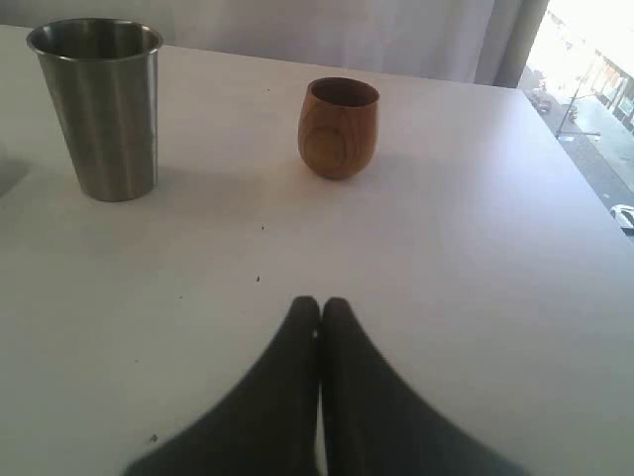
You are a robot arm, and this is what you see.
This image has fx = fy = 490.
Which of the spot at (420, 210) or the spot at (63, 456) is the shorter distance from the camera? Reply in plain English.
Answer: Going with the spot at (63, 456).
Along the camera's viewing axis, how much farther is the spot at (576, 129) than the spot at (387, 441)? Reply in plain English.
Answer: 71.9in, approximately.
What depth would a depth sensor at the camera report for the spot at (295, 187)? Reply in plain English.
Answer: The spot at (295, 187) sits about 17.7in away.
